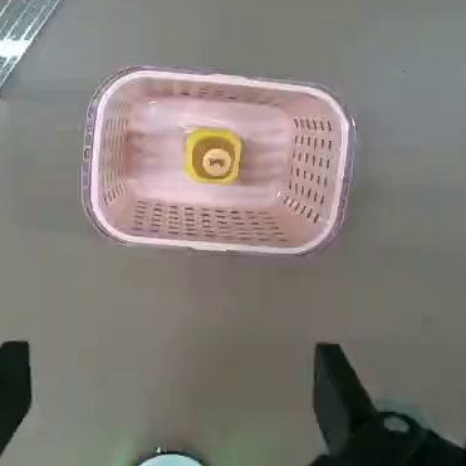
Tell me the along-axis distance from the gripper's tips to the yellow drink.
Options: 0.67 m | 0.35 m
0.35 m

For the hand to aim right at the yellow drink, up or down according to its camera?
Options: up | down
up

Is the yellow drink located on the left relative to the gripper in this image?
Options: Yes | No
No

